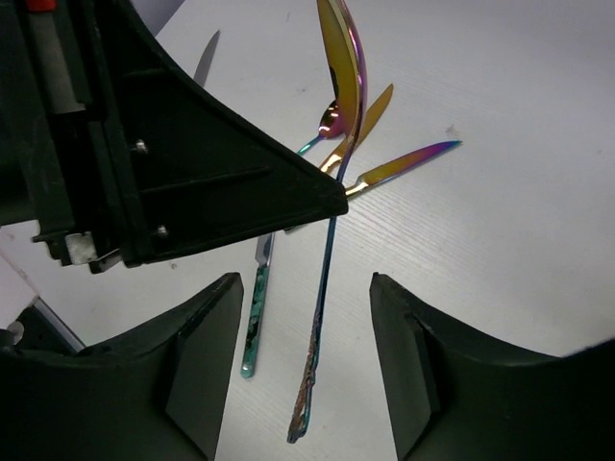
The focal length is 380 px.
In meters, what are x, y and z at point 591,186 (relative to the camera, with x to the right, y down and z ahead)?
(0.277, -0.041, 0.360)

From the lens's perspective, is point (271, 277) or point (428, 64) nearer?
point (271, 277)

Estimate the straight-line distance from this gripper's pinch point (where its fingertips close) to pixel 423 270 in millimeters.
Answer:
258

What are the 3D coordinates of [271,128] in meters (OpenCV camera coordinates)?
(-0.041, -0.127, 0.479)

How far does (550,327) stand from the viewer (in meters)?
0.333

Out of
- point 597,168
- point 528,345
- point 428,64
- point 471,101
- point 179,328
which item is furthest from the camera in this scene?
point 428,64

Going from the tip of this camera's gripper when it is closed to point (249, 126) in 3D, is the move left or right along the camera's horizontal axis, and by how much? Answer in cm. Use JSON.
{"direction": "left", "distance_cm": 2.0}

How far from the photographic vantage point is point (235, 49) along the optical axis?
0.538 meters

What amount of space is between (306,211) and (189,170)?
45mm

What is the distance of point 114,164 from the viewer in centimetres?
11.9

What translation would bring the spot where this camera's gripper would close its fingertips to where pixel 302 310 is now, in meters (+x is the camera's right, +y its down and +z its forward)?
(-0.002, 0.064, 0.246)

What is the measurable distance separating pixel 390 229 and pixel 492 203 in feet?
0.342

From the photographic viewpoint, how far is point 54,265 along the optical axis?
49.9cm

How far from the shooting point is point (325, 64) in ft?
1.605

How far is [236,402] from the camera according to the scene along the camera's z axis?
1.252 feet

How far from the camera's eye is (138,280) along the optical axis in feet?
1.500

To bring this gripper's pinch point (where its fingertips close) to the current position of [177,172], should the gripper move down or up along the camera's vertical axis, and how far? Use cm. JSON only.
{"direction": "up", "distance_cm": 4.1}

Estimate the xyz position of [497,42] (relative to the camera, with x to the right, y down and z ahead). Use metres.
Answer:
(0.225, -0.217, 0.436)

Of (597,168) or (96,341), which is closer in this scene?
(597,168)

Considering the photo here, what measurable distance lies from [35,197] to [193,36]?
1.806 ft

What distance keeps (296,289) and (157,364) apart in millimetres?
337

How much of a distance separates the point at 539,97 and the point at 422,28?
16.6cm

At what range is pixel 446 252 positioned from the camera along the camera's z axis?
37.7 centimetres

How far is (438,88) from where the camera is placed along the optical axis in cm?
43.7

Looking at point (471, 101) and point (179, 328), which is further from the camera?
point (471, 101)

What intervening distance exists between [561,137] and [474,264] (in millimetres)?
162

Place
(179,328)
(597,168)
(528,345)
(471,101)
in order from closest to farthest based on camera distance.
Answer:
(179,328), (528,345), (597,168), (471,101)
